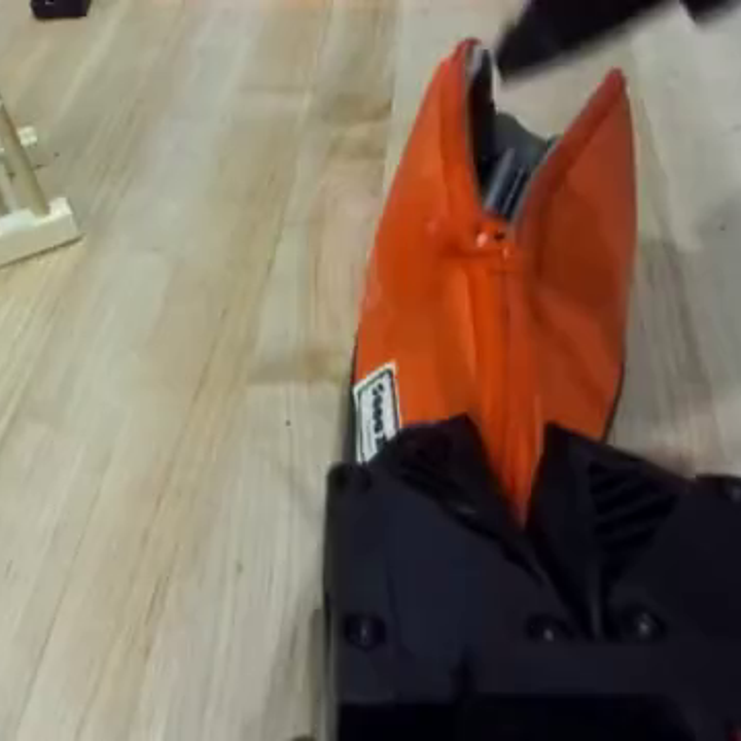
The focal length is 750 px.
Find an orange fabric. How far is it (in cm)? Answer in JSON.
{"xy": [492, 297], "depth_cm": 19.1}
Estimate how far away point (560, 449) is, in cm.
17.4
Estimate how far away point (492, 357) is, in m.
0.186
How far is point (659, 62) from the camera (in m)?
0.431
